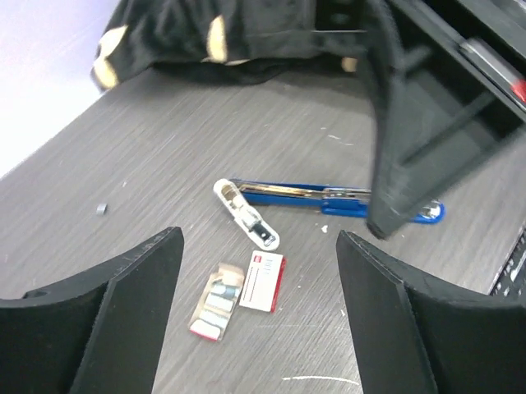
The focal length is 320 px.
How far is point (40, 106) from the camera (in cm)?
56.2
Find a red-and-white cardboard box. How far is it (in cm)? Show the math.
Position in the image: (260, 291)
Opposite edges: (256, 308), (269, 253)
Size in pixels = √((269 - 256)² + (308 - 253)²) = 57 px
True size ≈ 6.7 cm
Depth = focal length · true size / size in pixels = 320 · 6.7 / 57 = 37.6 cm
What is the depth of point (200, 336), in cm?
38.0
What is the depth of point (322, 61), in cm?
55.6
